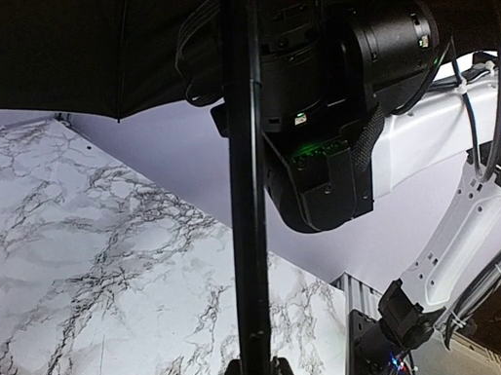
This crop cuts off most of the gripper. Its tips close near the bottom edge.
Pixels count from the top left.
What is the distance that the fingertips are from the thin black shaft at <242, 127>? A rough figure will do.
The thin black shaft at <242, 127> sits 7 centimeters from the gripper's fingertips.
